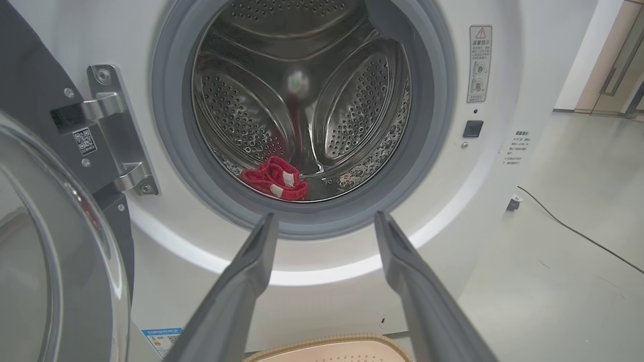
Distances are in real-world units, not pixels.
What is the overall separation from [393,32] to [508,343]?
2.145ft

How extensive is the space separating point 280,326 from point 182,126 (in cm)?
35.4

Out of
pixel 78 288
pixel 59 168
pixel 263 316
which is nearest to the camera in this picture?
pixel 59 168

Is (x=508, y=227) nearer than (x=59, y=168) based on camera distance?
No

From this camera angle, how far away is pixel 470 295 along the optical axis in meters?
0.609

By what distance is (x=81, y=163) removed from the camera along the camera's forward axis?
0.188 metres

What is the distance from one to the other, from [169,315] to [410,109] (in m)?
0.459

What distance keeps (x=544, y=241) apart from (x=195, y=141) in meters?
1.077

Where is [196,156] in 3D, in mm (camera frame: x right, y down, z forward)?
(-139, -20, 273)

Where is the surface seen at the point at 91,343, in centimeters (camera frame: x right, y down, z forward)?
(-17.4, 12.8, 17.5)

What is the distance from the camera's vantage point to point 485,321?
21.57 inches

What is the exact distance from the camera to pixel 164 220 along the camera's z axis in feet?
0.996

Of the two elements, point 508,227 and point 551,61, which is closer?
point 551,61

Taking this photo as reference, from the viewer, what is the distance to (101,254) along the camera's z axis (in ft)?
0.437

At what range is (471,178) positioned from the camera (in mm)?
326

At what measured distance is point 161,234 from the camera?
0.302 metres

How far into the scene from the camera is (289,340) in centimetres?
43.8

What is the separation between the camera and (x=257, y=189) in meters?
0.374

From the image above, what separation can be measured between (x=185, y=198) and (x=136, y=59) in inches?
6.14

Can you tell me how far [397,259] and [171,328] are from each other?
46.1 centimetres

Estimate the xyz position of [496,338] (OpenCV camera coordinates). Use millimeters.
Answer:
(380, 354, 513)

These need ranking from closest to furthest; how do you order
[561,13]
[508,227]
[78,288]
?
1. [78,288]
2. [561,13]
3. [508,227]

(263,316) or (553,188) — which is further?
(553,188)
